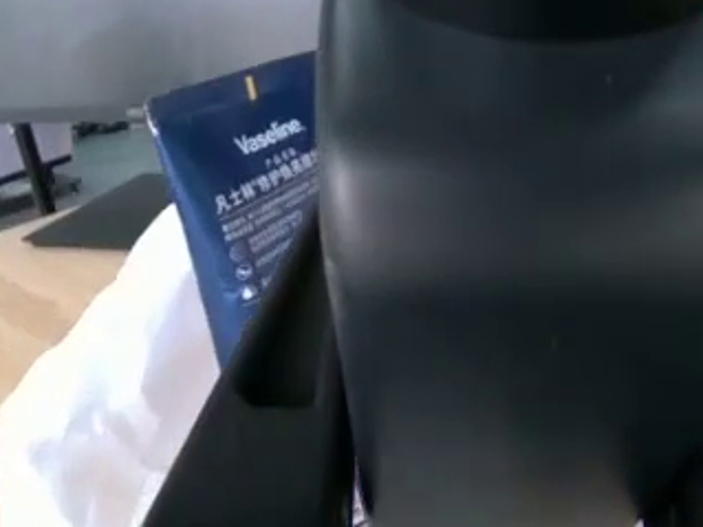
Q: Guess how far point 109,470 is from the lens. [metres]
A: 0.253 meters.
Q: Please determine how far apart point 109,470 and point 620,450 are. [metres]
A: 0.216 meters.
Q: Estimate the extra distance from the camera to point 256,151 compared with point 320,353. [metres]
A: 0.154 meters.
